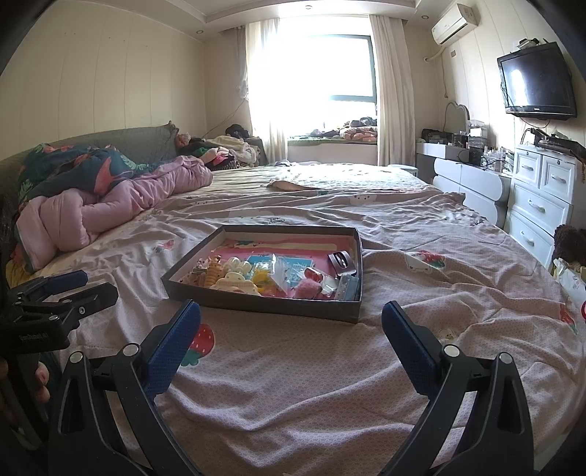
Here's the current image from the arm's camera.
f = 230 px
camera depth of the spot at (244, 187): 1140 mm
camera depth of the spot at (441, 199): 665 mm
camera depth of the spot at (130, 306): 283 mm
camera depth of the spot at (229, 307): 294 mm
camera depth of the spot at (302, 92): 2782 mm
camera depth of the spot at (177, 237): 546 mm
